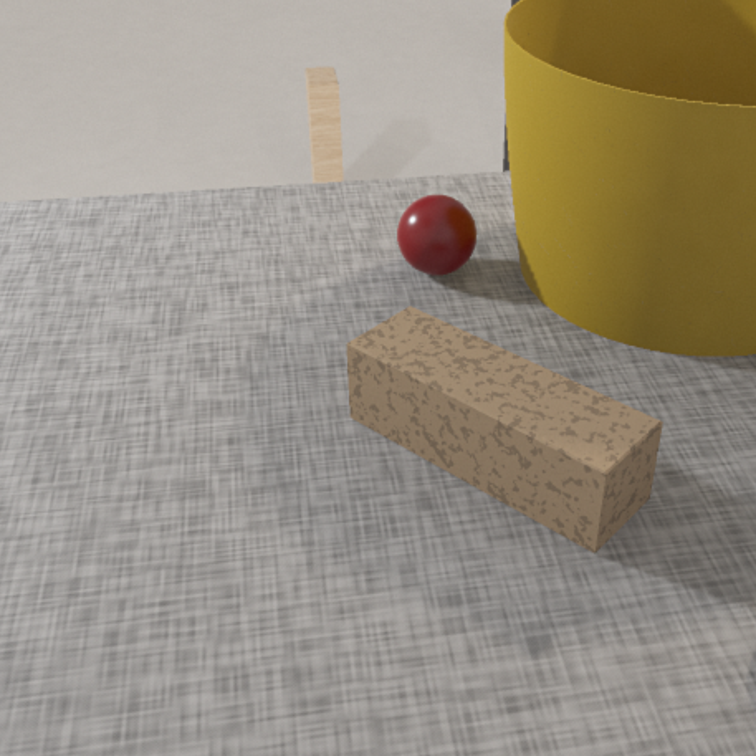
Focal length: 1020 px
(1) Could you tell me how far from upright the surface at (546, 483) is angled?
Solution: 0°
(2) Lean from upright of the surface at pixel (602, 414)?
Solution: 90°
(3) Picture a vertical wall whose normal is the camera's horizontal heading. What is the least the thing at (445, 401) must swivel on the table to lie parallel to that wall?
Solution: 43°
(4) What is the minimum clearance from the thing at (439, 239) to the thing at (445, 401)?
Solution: 82mm
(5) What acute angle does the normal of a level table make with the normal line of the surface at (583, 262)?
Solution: 82°
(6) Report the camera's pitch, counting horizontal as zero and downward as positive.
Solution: 35°
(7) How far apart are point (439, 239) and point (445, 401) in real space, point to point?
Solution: 148mm
